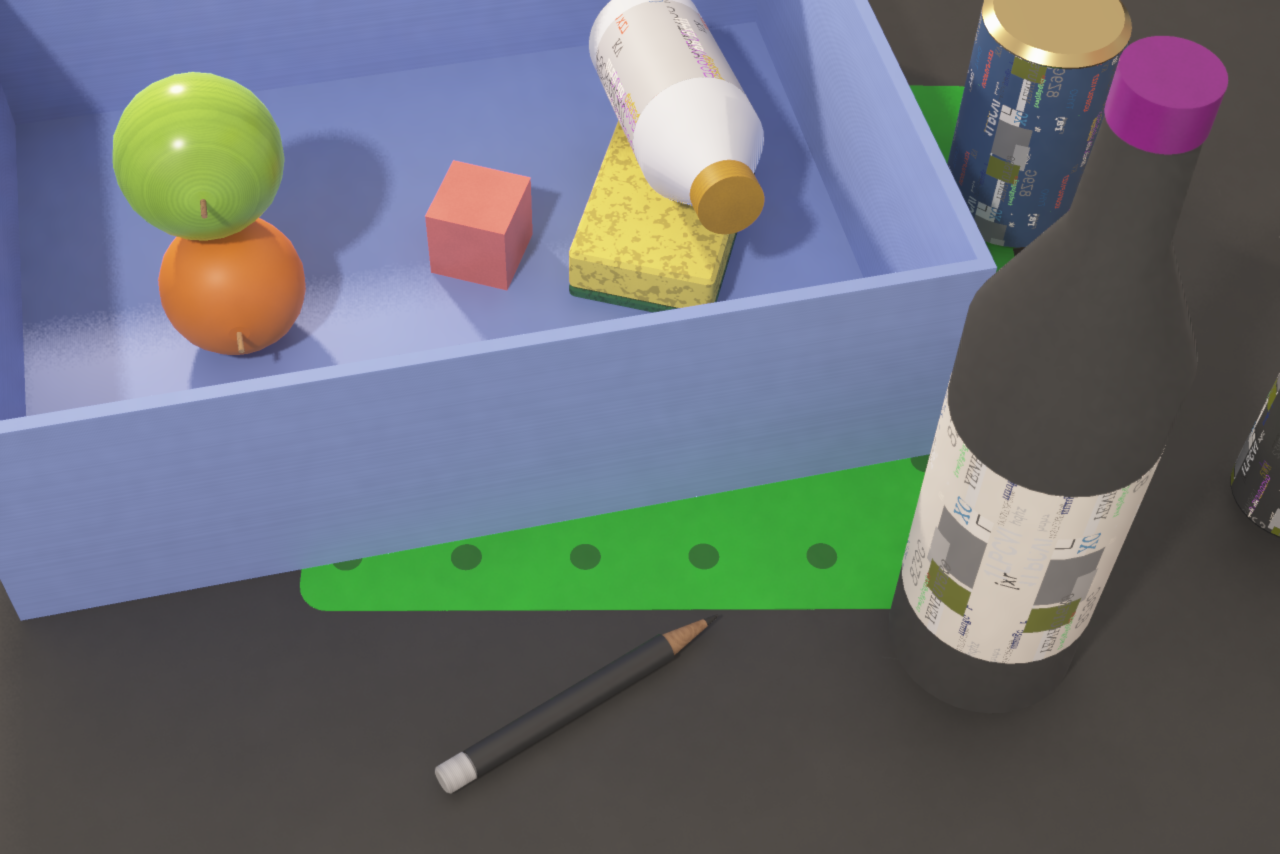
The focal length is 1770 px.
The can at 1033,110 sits 785 mm from the camera.
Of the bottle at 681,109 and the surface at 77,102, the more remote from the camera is the surface at 77,102.
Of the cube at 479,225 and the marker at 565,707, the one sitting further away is the cube.
